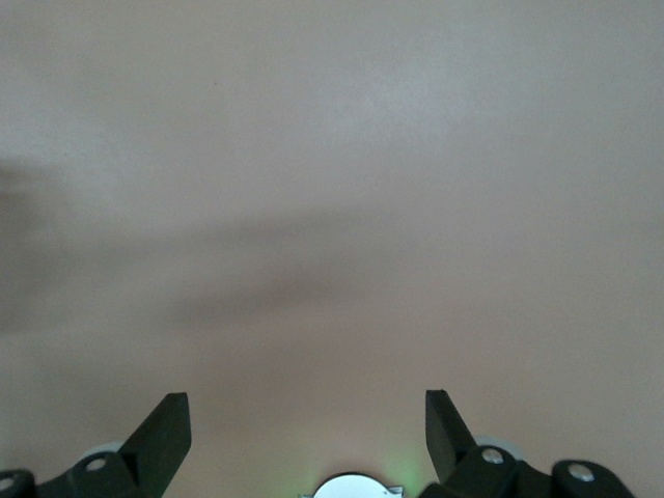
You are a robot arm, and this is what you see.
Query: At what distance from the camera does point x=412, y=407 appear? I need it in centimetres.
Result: 66.9 cm.
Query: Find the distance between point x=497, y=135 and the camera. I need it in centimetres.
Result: 56.4 cm.
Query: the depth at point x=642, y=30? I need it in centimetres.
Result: 52.9 cm.
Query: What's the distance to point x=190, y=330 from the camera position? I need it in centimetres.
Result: 64.6 cm.
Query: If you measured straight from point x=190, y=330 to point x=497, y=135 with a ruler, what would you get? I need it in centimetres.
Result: 55.3 cm.
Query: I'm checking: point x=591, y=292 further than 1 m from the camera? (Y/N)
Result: N.
